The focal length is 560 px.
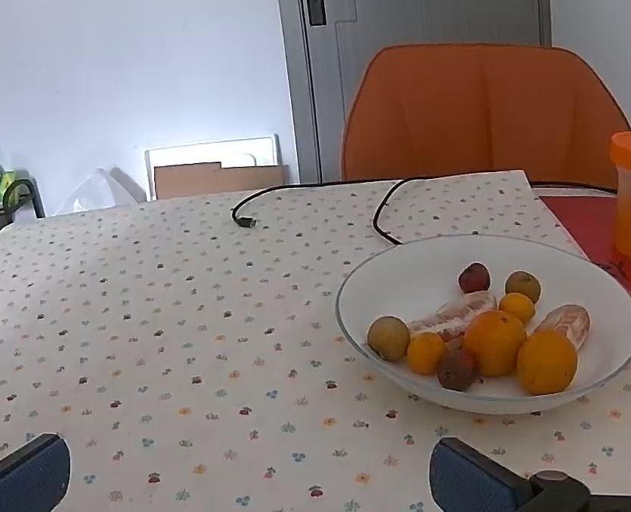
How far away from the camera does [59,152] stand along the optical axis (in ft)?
6.267

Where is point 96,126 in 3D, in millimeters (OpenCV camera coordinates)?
(-766, -475, 1872)

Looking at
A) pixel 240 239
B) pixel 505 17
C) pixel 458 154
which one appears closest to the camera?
pixel 240 239

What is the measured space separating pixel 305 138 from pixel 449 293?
59.41 inches

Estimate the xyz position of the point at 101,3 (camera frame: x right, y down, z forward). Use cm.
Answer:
(-69.6, -87.8, 169.0)

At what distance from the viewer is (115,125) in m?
1.872

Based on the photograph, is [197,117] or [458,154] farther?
[197,117]

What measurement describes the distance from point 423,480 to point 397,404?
2.49 inches

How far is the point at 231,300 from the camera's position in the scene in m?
0.463

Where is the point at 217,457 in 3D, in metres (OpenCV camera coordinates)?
(-0.054, 0.113, 0.300)

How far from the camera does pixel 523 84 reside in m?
0.846

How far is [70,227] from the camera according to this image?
680mm

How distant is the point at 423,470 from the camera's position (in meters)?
0.283

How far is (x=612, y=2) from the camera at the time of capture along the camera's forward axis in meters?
1.220

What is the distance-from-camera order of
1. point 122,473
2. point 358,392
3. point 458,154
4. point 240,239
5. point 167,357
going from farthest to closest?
point 458,154 → point 240,239 → point 167,357 → point 358,392 → point 122,473

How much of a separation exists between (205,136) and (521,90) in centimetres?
126.8

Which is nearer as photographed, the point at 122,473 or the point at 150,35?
the point at 122,473

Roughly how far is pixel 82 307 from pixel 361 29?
1.506 metres

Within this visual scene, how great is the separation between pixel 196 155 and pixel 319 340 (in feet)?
5.270

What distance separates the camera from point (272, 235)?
0.579 m

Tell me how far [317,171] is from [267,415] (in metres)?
1.636

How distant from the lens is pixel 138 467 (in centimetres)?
29.3

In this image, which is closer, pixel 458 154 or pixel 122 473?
pixel 122 473
